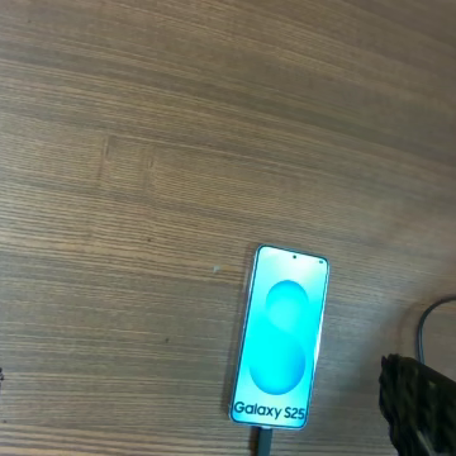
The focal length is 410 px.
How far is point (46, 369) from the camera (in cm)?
29.6
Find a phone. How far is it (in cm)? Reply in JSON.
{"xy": [291, 272], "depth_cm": 35.1}
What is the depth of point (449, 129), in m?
0.43
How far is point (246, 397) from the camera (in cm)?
33.0
